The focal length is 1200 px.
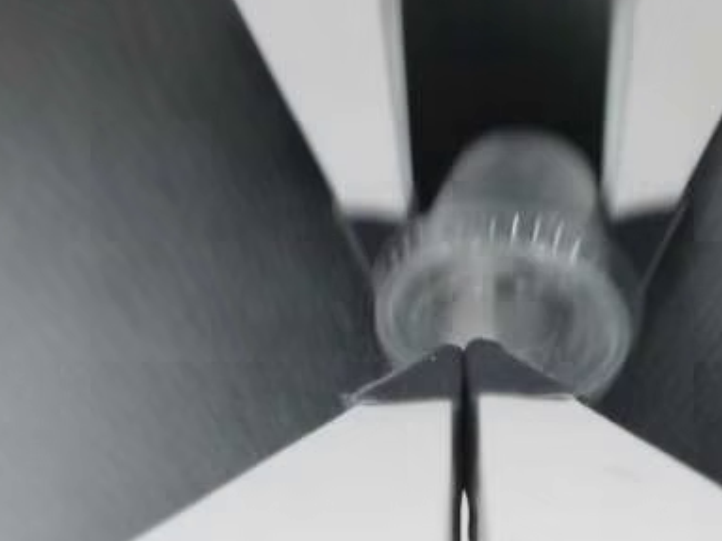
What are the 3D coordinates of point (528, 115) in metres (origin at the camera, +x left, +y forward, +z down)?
(-0.034, 0.242, -0.031)

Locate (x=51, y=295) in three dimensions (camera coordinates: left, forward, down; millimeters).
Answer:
(61, 242, 5)

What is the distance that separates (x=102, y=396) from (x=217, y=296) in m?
0.03

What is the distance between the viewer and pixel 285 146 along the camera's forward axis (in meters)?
0.25

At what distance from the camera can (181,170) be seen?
0.812 ft

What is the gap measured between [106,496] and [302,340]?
1.85 inches

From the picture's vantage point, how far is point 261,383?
231 mm

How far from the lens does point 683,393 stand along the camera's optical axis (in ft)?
0.73

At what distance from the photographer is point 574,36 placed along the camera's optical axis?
0.25m

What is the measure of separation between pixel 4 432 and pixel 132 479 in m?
0.03

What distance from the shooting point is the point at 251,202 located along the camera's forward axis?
243 mm

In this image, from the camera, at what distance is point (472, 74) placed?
0.804 ft

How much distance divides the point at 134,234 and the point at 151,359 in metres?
0.03

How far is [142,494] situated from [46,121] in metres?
0.08

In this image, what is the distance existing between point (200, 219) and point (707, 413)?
0.11m

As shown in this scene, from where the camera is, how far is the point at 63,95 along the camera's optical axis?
0.26 m

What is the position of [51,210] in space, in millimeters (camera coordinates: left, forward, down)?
(62, 248, -12)

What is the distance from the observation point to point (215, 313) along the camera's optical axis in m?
0.24
